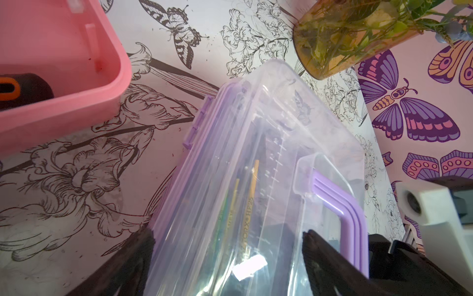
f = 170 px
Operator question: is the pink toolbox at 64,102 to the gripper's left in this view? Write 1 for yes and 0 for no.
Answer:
1
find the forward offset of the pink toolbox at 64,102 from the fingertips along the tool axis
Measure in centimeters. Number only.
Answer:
3.4
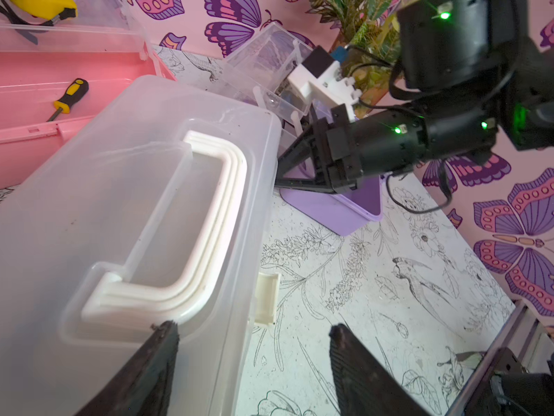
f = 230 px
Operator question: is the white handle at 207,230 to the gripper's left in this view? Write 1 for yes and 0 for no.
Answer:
1
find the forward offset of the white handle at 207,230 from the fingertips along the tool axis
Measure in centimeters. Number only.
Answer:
4.0
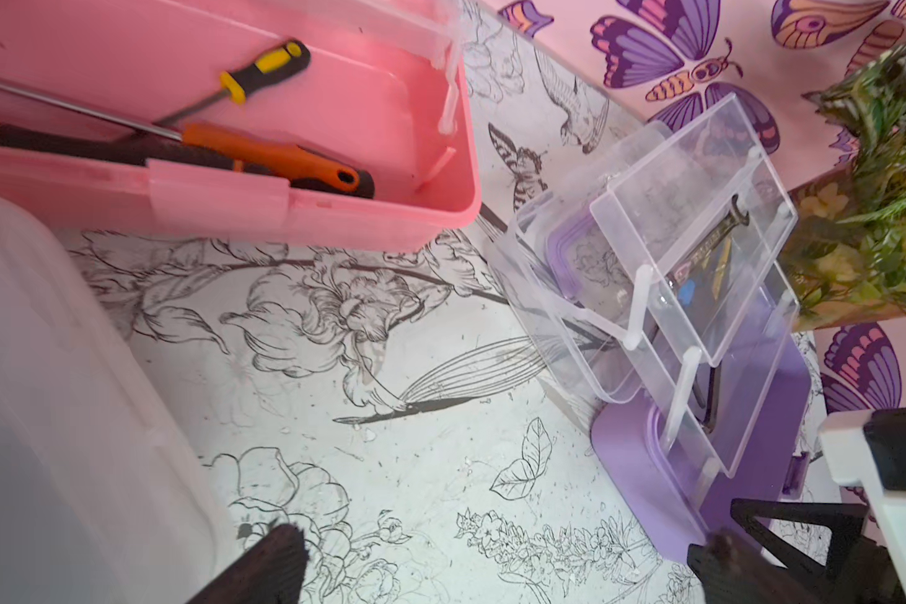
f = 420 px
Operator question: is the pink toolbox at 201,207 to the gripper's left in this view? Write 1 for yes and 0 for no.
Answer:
1
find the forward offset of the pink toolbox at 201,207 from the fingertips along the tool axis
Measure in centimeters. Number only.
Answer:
11.0
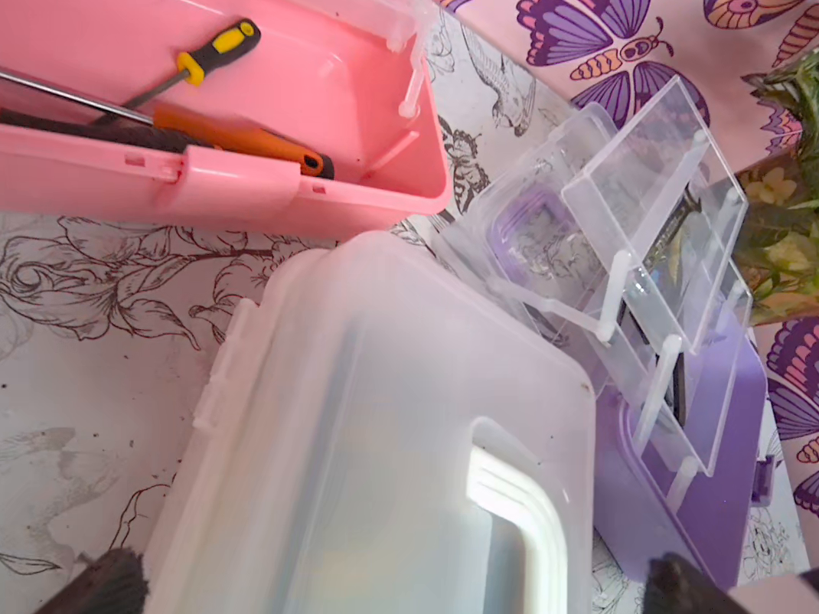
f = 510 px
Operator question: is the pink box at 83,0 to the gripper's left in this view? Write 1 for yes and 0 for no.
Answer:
1
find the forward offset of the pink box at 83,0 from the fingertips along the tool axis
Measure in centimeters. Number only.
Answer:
24.5
